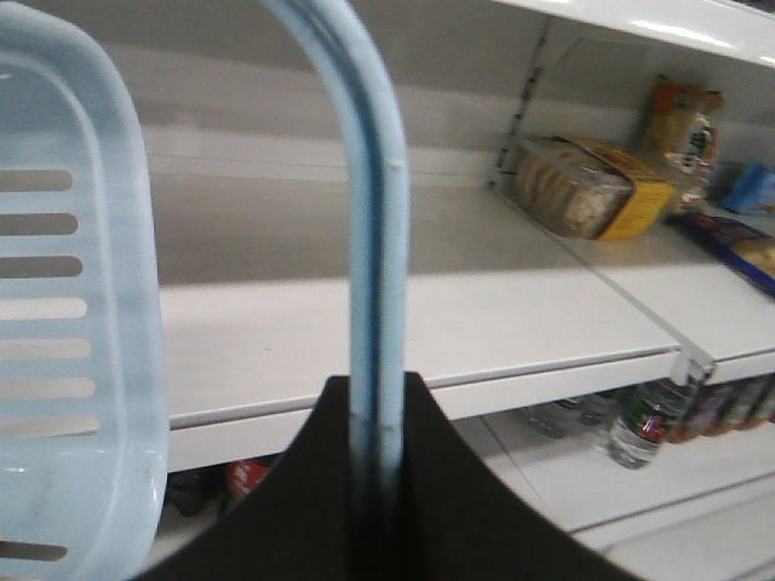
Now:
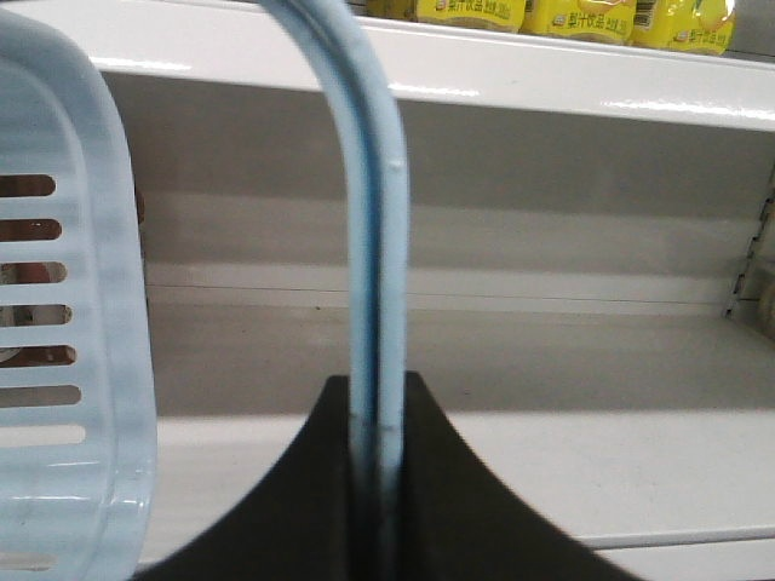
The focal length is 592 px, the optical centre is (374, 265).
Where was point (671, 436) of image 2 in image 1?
[436, 297]
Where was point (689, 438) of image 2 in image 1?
[451, 298]
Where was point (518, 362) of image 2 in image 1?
[304, 236]
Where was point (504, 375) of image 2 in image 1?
[290, 250]
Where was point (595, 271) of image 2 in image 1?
hidden
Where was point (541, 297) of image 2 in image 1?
[330, 170]
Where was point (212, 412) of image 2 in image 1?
out of view
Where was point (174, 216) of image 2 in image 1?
out of view
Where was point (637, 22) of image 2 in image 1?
out of view
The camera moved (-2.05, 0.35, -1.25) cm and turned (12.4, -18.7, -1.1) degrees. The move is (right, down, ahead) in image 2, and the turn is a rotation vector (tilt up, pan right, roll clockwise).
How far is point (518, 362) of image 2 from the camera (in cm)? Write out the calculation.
Same point in image 1: (304, 236)
Lens distortion: small
With the camera's turn undone = (304, 236) rotated by (-12.4, 18.7, 1.1) degrees = (500, 367)
Parallax in x = 500 - 518 = -18 px
Pixels from centre = 500 - 374 = 126 px
Depth = (focal length × move right - pixels from centre × move ahead) / parallax = (592 × (-2.05) - 126 × (-1.25)) / (-18) = (-1213.6 - (-157.5)) / (-18) = -1056.1 / (-18) = 58.7 cm
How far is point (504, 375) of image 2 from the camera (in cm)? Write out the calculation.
Same point in image 1: (290, 250)
Lens distortion: small
With the camera's turn undone = (290, 250) rotated by (-12.4, 18.7, 1.1) degrees = (485, 381)
Parallax in x = 485 - 504 = -19 px
Pixels from centre = 485 - 374 = 111 px
Depth = (focal length × move right - pixels from centre × move ahead) / parallax = (592 × (-2.05) - 111 × (-1.25)) / (-19) = (-1213.6 - (-138.75)) / (-19) = -1074.85 / (-19) = 56.6 cm
